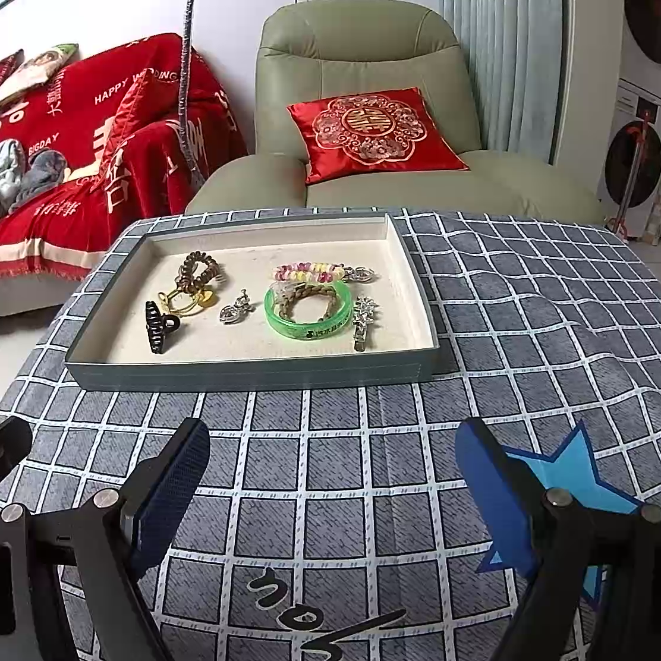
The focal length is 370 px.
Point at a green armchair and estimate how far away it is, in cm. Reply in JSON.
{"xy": [361, 60], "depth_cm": 100.1}
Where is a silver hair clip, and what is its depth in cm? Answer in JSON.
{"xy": [363, 321], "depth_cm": 29.6}
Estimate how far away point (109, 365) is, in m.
0.235
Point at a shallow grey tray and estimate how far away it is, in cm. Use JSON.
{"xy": [246, 376], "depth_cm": 24.6}
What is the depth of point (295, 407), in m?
0.248
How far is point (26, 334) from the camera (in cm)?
112.1
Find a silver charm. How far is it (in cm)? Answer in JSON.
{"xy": [235, 311], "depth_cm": 31.1}
